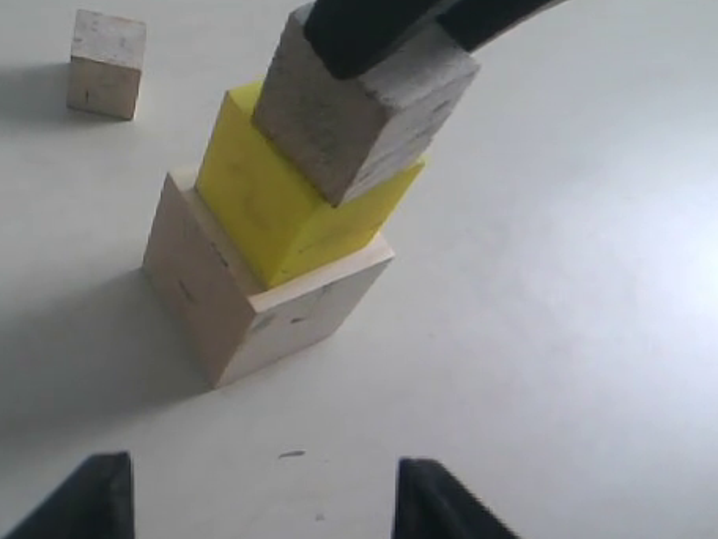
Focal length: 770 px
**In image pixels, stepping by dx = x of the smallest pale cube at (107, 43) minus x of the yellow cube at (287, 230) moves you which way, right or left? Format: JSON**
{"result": "left"}

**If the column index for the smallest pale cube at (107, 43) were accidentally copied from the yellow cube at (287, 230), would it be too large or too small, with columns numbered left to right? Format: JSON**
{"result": "too large"}

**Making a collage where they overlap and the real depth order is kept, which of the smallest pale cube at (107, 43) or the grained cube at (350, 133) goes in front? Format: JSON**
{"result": "the grained cube"}

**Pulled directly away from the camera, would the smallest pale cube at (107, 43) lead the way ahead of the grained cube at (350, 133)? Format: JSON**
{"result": "yes"}

